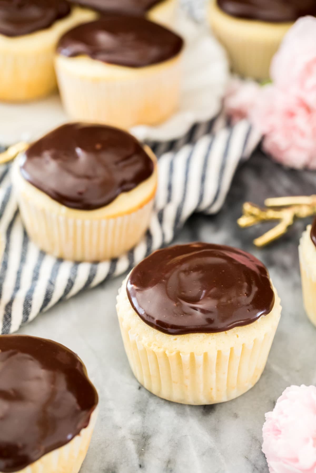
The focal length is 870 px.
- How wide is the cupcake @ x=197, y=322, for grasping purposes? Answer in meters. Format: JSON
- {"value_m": 0.068}
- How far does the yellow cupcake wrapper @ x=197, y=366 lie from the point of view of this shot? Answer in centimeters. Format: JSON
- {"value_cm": 36.1}
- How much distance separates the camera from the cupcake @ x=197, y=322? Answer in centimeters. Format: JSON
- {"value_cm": 35.4}
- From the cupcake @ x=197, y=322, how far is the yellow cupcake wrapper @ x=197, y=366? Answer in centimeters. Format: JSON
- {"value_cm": 2.0}
